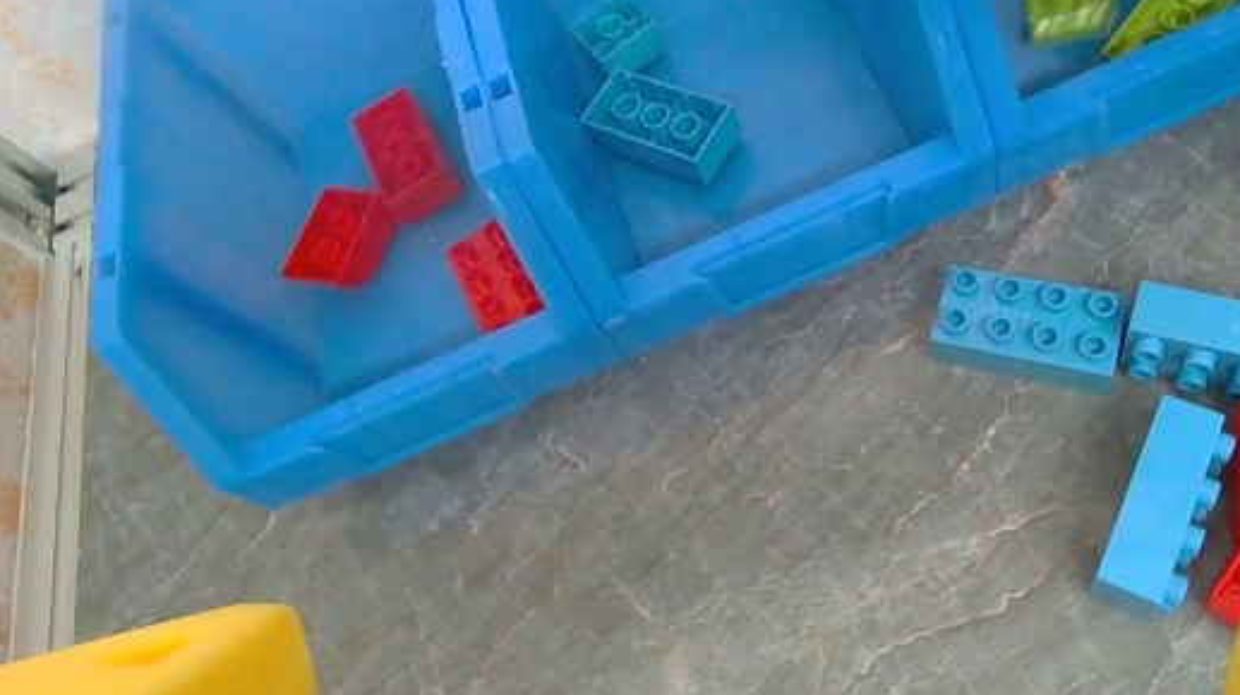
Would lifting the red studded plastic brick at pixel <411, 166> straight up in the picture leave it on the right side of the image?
no
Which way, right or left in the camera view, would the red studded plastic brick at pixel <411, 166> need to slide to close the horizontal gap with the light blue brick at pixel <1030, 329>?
right
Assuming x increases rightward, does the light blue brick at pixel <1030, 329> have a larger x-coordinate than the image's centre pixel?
yes
